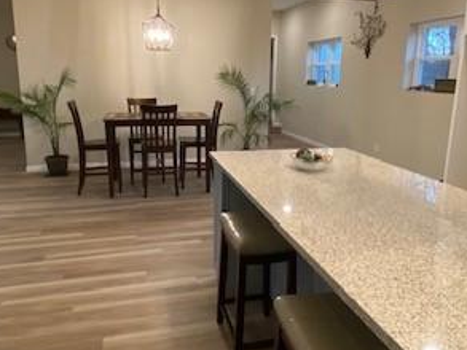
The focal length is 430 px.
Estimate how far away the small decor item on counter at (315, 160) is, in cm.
231.1
